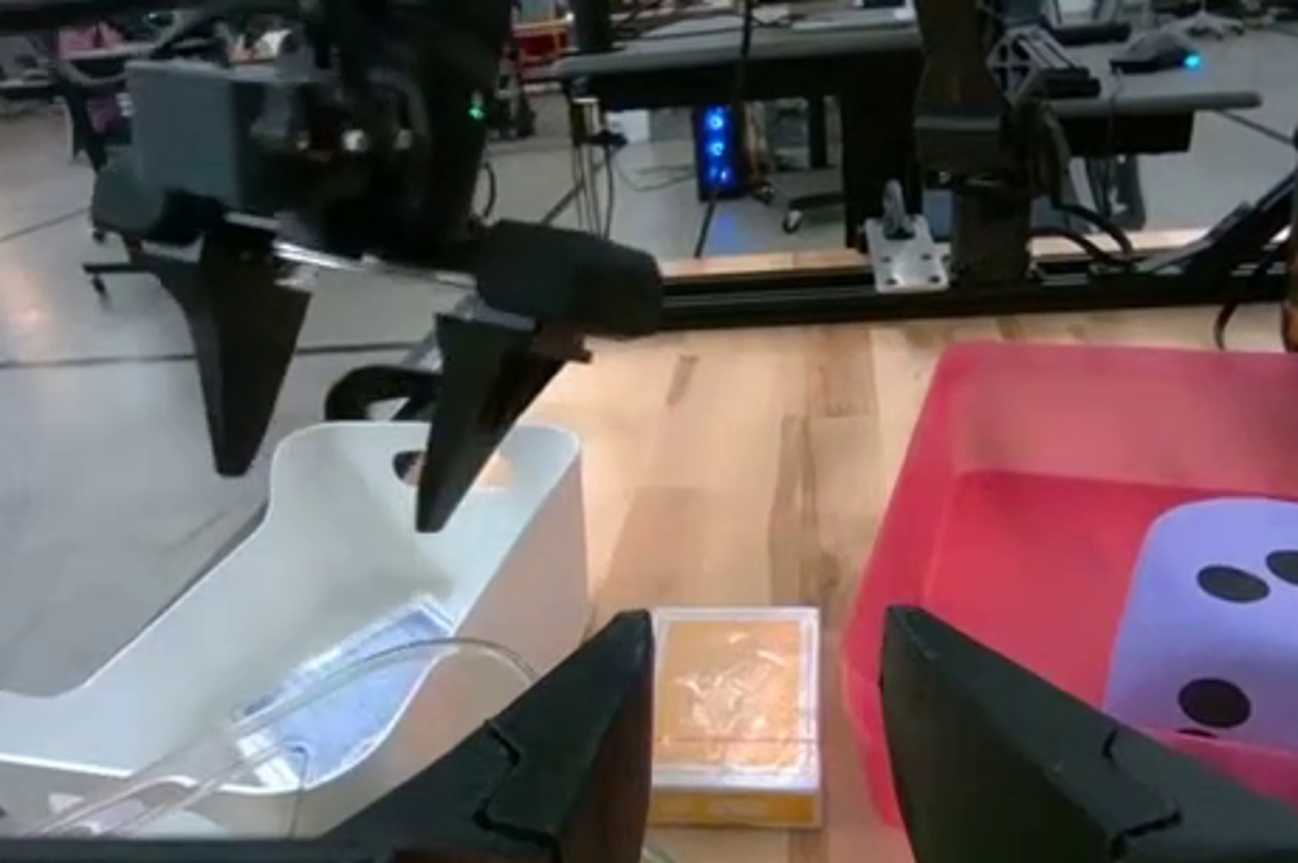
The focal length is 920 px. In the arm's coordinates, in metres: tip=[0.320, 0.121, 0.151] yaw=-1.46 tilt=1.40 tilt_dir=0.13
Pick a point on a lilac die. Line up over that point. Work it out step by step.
Lilac die: at (1296, 644)
Going straight down, the gripper lands: below the picture
Gap right in the picture ≈ 0.132 m
Gap up in the picture ≈ 0.093 m
Picture right, in the arm's axes = (cos(yaw), sin(yaw)) = (cos(-1.46), sin(-1.46)) = (0.111, -0.994)
Picture up, in the arm's axes = (-sin(yaw), cos(yaw)) = (0.994, 0.111)
Move = gap right · picture right + gap up · picture up = 0.132 · (0.111, -0.994) + 0.093 · (0.994, 0.111) = (0.107, -0.121) m
Goal = tip + move = (0.320, 0.121) + (0.107, -0.121) = (0.427, 0.000) m
Length of the move = √(0.107² + (-0.121)²) = 0.162 m
Lined up to begin with (within 0.02 m)? 0.162 ≥ 0.02, so no
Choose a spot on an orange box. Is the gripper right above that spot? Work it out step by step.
Orange box: at (740, 776)
Going straight down, the gripper lands: below the picture
Gap right in the picture ≈ -0.012 m
Gap up in the picture ≈ 0.119 m
Picture right, in the arm's axes = (cos(yaw), sin(yaw)) = (cos(-1.46), sin(-1.46)) = (0.111, -0.994)
Picture up, in the arm's axes = (-sin(yaw), cos(yaw)) = (0.994, 0.111)
Move = gap right · picture right + gap up · picture up = -0.012 · (0.111, -0.994) + 0.119 · (0.994, 0.111) = (0.117, 0.025) m
Goal = tip + move = (0.320, 0.121) + (0.117, 0.025) = (0.437, 0.146) m
Length of the move = √(0.117² + 0.025²) = 0.120 m
Lined up (within 0.02 m)? 0.120 ≥ 0.02, so no
